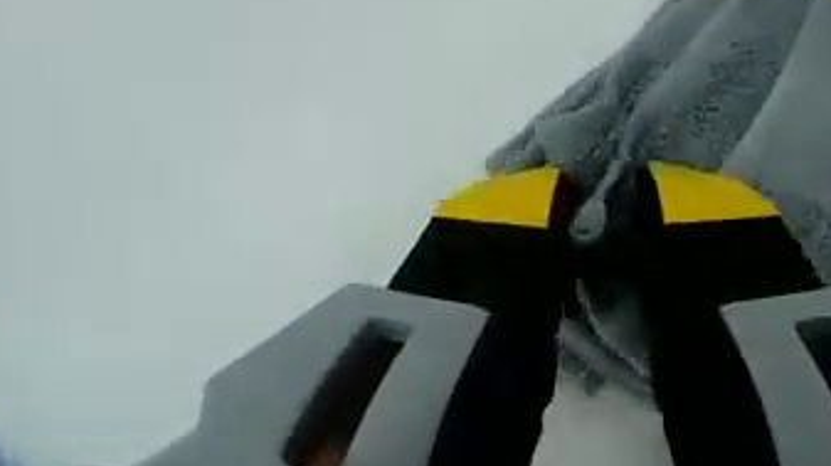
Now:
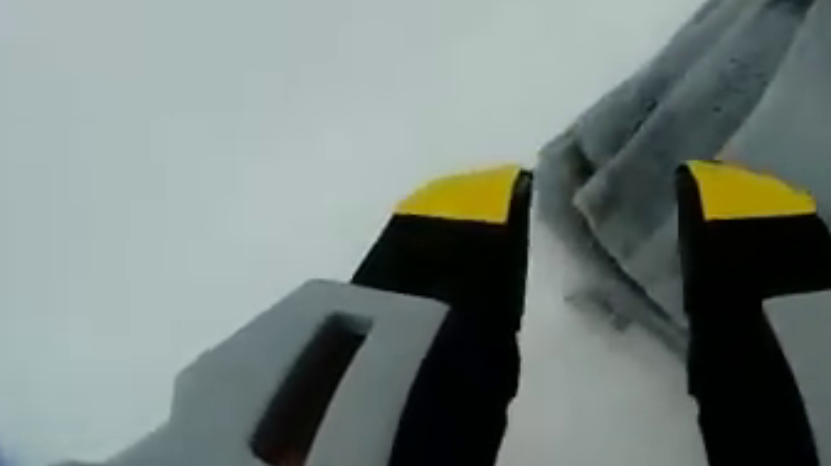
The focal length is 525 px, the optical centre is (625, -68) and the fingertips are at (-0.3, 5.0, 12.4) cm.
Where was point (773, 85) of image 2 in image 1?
[786, 69]
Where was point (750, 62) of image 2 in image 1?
[754, 47]
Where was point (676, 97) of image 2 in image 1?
[660, 92]
